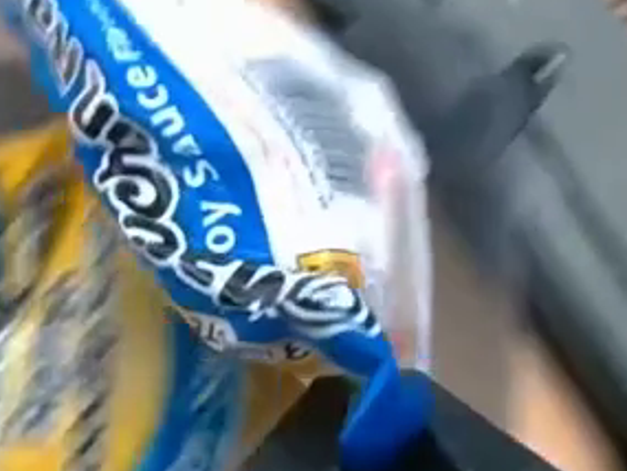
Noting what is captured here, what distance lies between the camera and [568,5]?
6.128 ft

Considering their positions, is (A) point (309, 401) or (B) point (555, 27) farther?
(B) point (555, 27)

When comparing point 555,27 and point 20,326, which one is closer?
point 20,326

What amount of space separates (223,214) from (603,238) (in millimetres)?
1706

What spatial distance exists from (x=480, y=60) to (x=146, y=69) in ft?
0.691

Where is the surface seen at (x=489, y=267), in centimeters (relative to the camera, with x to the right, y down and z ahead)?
(6.9, 1.3, 28.1)

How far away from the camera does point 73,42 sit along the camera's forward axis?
109mm

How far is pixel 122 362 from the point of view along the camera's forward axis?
0.405ft

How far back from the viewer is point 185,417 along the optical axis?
0.117 m

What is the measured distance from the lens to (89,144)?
0.346 ft

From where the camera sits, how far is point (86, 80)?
4.23 inches

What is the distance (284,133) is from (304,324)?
3.4cm

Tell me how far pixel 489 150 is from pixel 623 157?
1684mm

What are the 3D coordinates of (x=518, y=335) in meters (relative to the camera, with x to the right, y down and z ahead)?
(0.080, 0.039, 0.279)

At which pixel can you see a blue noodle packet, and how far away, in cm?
[229,144], 10.6 cm

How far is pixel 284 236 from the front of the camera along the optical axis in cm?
10.1

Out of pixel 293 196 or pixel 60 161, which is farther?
pixel 60 161

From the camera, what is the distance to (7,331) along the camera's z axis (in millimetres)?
131
